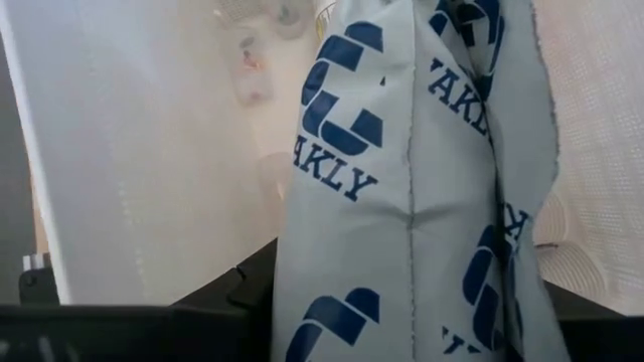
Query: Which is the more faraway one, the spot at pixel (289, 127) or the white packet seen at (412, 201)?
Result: the spot at pixel (289, 127)
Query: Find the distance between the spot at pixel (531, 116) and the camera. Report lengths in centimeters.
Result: 6.1 centimeters
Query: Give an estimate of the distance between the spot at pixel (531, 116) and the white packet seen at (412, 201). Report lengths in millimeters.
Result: 28 millimeters
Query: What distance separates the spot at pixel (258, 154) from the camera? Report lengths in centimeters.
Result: 30.8 centimeters
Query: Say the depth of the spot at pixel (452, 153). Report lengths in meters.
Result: 0.062 meters
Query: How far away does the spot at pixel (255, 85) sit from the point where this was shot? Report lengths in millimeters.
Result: 313 millimeters
